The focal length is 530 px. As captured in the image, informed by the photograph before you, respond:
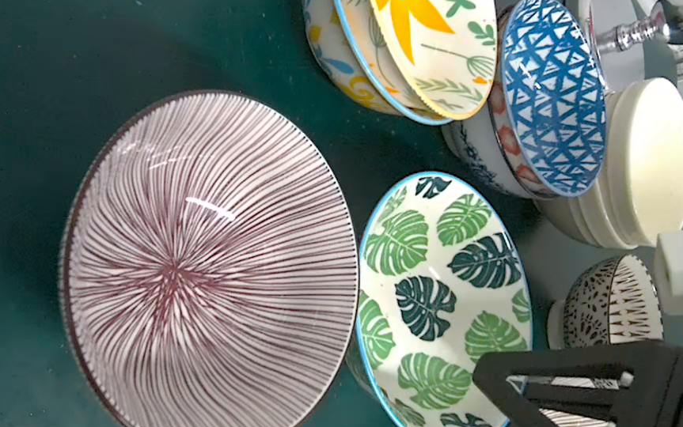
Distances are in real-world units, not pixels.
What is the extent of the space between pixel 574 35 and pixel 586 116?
0.051 m

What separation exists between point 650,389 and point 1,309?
0.794ft

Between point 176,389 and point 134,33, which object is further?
point 134,33

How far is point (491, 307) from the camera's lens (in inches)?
11.69

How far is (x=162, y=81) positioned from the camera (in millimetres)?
223

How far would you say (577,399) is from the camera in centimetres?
23.8

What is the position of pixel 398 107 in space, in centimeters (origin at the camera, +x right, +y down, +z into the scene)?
(2.5, -4.5, 24.6)

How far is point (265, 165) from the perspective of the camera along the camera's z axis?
0.678 ft

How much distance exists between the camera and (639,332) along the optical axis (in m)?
0.463

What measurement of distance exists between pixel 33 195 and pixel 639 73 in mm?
607

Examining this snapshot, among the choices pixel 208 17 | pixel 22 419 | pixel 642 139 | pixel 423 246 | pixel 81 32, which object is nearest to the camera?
pixel 22 419

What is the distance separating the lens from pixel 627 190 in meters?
0.366

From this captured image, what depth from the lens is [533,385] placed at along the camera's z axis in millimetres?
258

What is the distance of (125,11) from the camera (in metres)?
0.215

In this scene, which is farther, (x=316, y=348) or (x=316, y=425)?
(x=316, y=425)

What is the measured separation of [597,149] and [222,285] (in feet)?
0.882

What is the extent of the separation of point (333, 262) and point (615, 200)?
0.250 metres

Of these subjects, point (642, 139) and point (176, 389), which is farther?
point (642, 139)

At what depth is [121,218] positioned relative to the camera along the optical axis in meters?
0.184

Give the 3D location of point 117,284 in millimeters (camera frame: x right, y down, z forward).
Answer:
(-80, 24, 183)

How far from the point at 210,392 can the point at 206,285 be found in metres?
0.040

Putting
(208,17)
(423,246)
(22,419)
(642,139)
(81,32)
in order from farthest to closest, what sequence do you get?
(642,139)
(423,246)
(208,17)
(81,32)
(22,419)

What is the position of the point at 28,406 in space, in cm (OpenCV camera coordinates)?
(-10.7, 6.1, 17.3)
